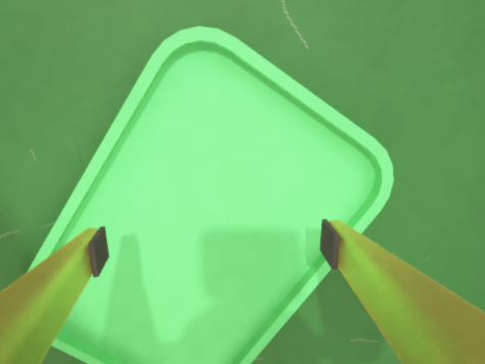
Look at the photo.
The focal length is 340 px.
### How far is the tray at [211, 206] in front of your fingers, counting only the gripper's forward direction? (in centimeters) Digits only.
3.6

